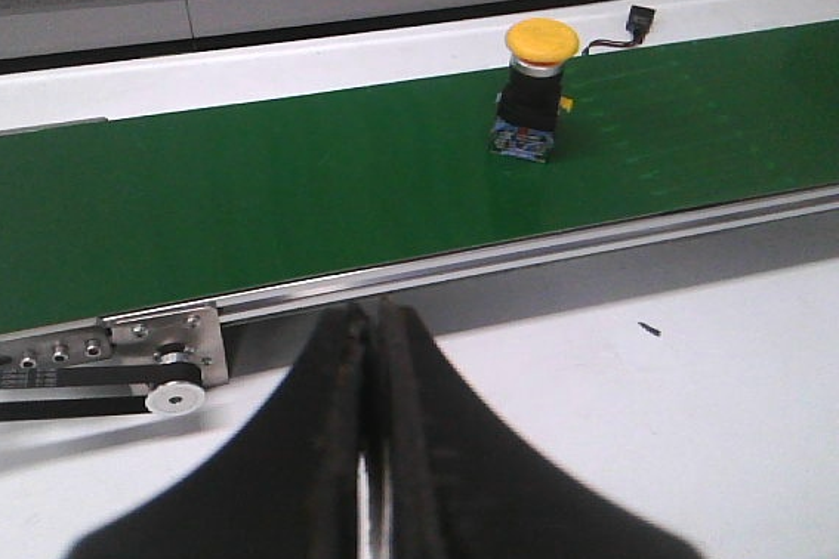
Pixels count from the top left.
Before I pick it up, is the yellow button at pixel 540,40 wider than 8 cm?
no
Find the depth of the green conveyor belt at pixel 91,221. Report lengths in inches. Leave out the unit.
15.2
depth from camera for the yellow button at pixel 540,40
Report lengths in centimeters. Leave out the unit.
37.6
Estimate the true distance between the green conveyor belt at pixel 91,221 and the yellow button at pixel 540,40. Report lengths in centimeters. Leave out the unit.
25.4
